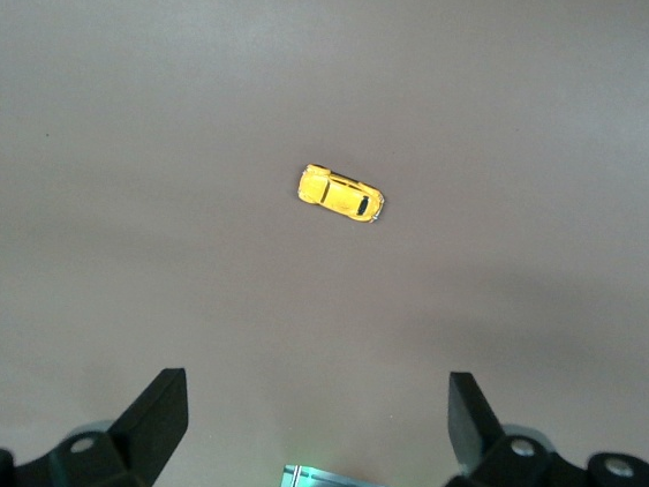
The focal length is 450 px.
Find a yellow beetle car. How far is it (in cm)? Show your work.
Position in the image: (356, 200)
Endpoints: (301, 179), (380, 208)
Size in the image = sqrt((380 - 301)**2 + (208 - 179)**2) = 84 px
Real size ~ 10.6 cm
Depth = focal length * real size / size in the image = 450 * 10.6 / 84 = 56.8 cm
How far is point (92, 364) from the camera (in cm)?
66.8
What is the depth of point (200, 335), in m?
0.644
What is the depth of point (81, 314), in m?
0.652
